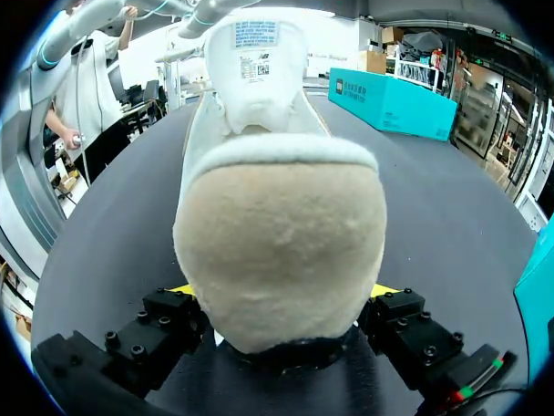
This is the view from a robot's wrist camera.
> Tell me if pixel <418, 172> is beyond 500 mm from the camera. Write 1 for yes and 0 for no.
0
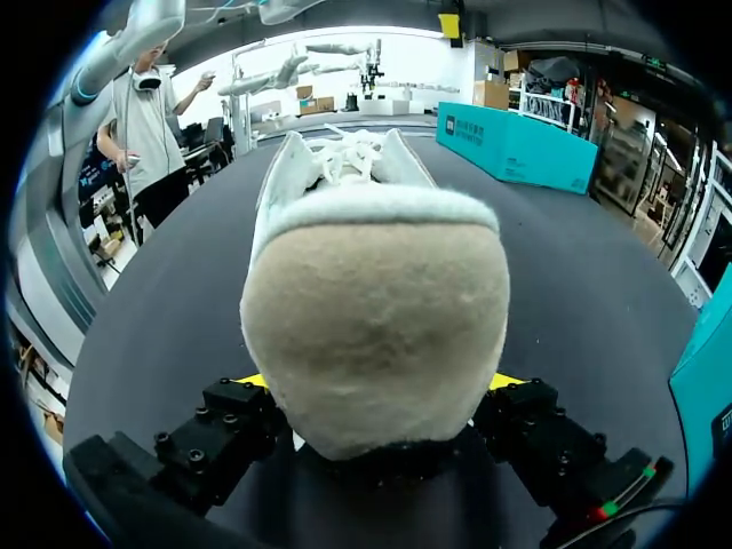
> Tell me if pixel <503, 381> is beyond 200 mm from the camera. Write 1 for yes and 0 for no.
0
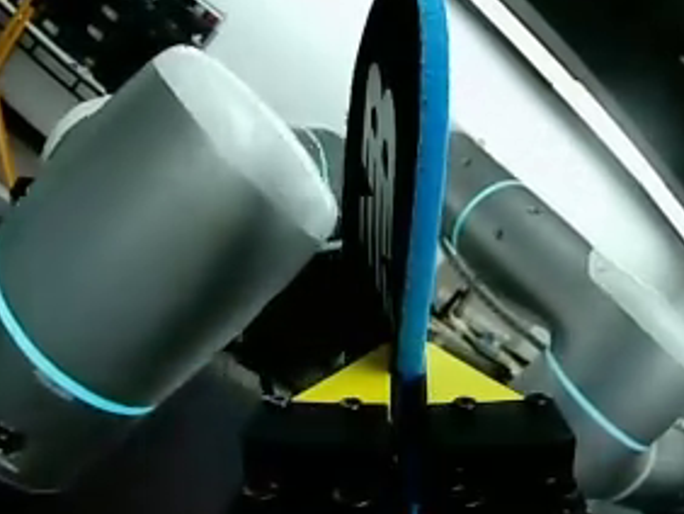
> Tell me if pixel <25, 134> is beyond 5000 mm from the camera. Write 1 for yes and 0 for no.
0
